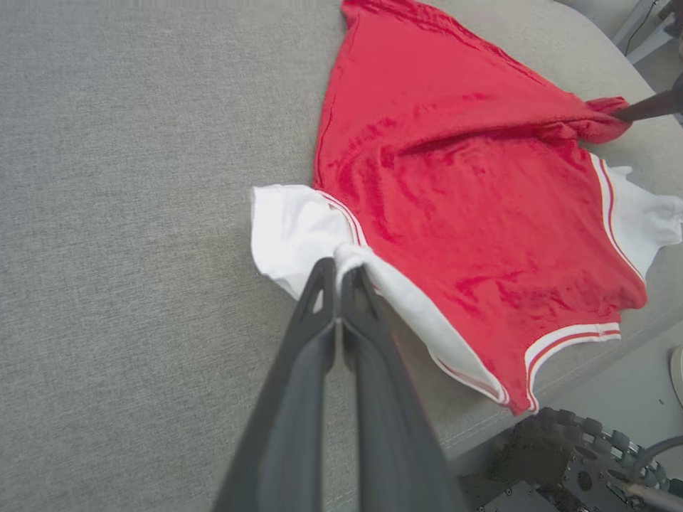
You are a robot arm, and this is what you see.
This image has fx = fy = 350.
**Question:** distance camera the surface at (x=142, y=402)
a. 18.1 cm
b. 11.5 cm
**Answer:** a

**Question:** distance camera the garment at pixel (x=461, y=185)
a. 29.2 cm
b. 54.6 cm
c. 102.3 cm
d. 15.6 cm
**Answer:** a

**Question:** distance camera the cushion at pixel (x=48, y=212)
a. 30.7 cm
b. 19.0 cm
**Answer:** b

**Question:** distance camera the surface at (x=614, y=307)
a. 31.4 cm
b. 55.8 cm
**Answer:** a

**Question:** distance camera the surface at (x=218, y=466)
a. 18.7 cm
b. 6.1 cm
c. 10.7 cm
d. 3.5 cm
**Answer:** a

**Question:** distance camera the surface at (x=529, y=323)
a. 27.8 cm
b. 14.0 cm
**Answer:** a

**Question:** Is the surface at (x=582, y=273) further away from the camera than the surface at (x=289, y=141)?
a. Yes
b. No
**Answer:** a

